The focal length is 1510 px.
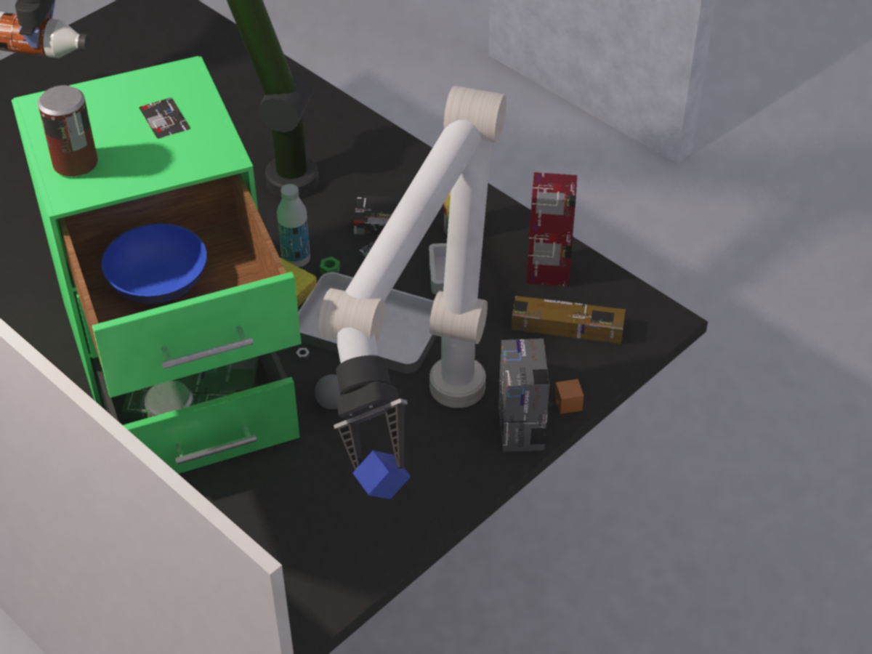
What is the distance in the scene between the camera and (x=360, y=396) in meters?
2.060

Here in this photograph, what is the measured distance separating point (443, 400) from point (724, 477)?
4.138ft

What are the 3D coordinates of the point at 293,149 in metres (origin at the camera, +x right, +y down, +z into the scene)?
(-0.261, -0.325, 2.766)

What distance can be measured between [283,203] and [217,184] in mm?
336

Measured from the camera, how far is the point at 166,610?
235.0 centimetres

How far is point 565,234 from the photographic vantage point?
2579 millimetres

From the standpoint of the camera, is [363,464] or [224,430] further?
[224,430]

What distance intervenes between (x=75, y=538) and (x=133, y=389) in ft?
1.708

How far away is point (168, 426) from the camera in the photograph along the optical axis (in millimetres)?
2290

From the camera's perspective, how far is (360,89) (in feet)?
14.842

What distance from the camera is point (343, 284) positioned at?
2670 millimetres

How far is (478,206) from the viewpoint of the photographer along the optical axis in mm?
2246

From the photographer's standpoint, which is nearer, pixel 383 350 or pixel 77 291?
pixel 77 291

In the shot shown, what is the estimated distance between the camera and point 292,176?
9.224 feet

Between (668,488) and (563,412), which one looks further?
(668,488)

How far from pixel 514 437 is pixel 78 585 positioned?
856 mm

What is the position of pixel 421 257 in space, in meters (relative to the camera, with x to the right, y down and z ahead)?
(-0.026, -0.125, 2.722)
